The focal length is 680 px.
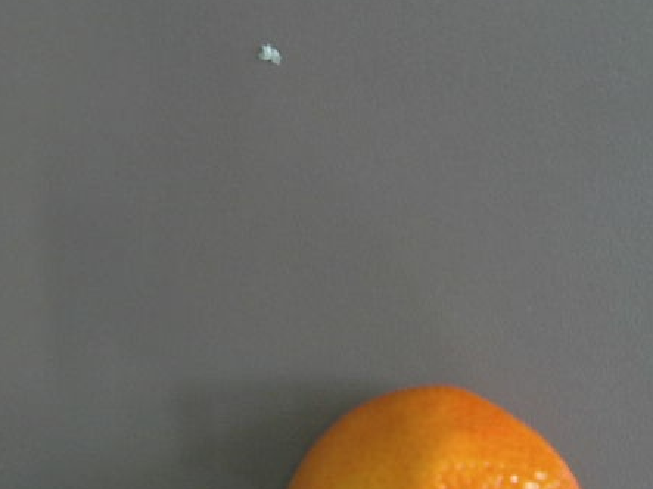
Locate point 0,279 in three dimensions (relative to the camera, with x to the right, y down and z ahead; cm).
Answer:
(-9.2, 1.0, 19.6)

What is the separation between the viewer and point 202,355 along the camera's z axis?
0.192m

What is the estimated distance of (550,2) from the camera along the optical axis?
0.576 ft

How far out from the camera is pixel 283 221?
187mm

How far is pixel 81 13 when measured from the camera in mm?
188

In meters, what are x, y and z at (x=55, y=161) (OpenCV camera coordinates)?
(-0.076, -0.023, 0.192)

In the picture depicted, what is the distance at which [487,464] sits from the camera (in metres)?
0.138

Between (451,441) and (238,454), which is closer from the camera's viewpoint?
(451,441)

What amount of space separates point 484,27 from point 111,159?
0.355 ft

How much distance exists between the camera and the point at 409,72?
181 millimetres

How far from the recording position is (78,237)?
193mm

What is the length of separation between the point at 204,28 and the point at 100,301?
81mm

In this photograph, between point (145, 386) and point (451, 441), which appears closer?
point (451, 441)

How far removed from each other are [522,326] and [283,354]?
0.213ft

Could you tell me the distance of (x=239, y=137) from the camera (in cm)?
18.6

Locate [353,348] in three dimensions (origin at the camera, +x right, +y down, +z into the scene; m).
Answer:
(0.007, 0.028, 0.188)

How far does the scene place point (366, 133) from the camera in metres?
0.183

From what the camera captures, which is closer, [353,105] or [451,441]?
[451,441]

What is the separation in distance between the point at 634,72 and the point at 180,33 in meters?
0.123

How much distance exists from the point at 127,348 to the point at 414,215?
88 mm

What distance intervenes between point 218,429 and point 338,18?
0.385 ft
